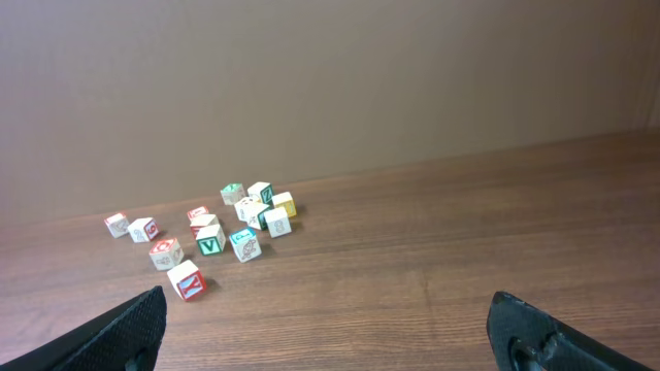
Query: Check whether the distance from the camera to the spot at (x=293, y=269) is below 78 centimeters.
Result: Yes.
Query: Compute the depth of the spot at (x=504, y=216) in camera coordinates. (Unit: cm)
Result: 42.3 centimeters.
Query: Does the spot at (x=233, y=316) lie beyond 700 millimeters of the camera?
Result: No.
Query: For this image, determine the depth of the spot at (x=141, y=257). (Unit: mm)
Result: 498 millimeters.
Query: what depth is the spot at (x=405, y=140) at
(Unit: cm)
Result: 61.0 centimeters.
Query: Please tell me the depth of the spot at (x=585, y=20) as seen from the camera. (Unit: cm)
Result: 51.0 centimeters.
